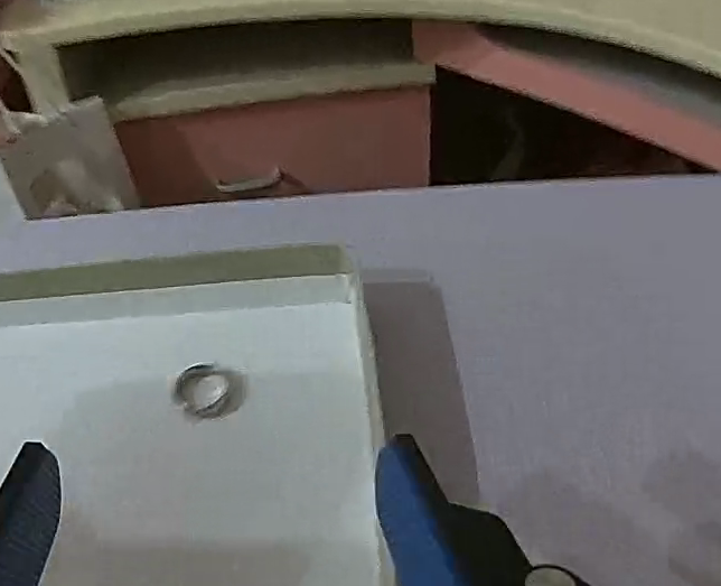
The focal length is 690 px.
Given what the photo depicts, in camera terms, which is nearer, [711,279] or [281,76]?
[711,279]

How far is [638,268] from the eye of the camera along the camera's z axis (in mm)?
289

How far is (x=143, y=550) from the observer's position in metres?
0.205

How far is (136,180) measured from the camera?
66.7cm

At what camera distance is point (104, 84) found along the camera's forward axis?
1.999 ft

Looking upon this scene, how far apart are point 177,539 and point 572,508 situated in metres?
0.130

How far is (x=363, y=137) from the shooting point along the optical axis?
2.257 feet

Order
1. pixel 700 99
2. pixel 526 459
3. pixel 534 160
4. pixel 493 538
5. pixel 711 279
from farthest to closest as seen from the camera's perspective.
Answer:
pixel 534 160 > pixel 700 99 > pixel 711 279 > pixel 526 459 > pixel 493 538

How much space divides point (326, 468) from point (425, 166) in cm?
54.0

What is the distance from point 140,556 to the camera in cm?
20.4

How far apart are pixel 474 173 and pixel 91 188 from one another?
0.486 meters

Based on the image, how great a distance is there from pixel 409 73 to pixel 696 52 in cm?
27.6

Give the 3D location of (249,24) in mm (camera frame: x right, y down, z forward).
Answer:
(-106, -274, 660)

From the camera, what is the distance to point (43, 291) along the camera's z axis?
26.9 centimetres

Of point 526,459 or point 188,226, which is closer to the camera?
point 526,459

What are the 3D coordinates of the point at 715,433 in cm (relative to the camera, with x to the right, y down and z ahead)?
(13.5, 5.1, 23.0)

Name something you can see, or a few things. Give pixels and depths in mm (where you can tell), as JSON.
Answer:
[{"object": "shallow white tray", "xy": [362, 359], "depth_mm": 243}, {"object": "small silver ring", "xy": [208, 391]}]

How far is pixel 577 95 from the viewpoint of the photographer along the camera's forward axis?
0.555 m
